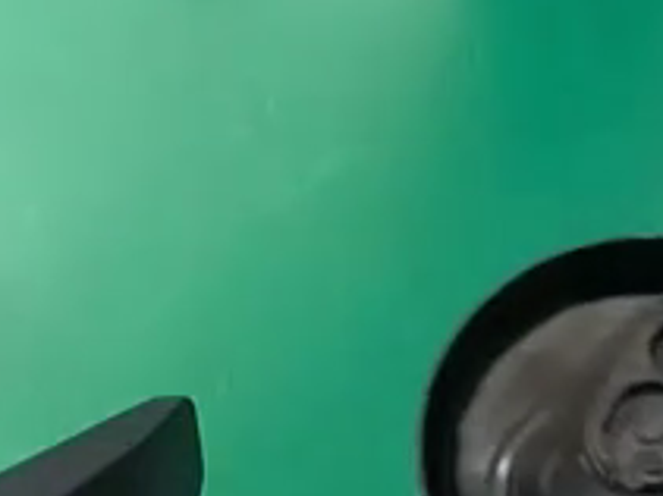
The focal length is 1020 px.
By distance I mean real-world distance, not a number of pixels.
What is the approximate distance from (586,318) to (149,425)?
0.06m

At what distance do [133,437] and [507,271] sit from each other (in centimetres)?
23.6

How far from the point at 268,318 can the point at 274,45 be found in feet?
0.44

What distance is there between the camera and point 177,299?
34.4 centimetres

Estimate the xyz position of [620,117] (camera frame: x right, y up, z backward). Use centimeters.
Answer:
(10.1, 4.6, -34.6)

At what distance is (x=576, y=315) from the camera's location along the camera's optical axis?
0.13 metres

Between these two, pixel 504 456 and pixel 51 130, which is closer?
pixel 504 456

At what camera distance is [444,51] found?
0.39 m

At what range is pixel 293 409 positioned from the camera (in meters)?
0.31

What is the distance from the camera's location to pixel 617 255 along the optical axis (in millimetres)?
129

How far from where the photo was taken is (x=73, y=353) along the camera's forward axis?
0.34 meters

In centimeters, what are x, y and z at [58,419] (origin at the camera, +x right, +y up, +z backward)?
(-8.2, -5.2, -32.6)

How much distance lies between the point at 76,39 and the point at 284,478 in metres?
0.23

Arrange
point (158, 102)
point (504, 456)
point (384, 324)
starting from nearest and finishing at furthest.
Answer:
point (504, 456), point (384, 324), point (158, 102)

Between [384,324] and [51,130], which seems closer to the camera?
[384,324]

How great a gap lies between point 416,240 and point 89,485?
0.836 feet

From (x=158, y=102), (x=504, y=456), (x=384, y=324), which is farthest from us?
(x=158, y=102)

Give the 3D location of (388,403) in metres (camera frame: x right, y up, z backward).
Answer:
(0.017, -0.046, -0.302)

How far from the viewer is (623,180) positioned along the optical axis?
33.0 cm

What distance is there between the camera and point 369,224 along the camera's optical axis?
1.134 feet

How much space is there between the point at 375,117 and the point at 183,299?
0.317 feet

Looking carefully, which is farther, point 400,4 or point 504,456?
point 400,4

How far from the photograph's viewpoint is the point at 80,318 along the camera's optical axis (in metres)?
0.35
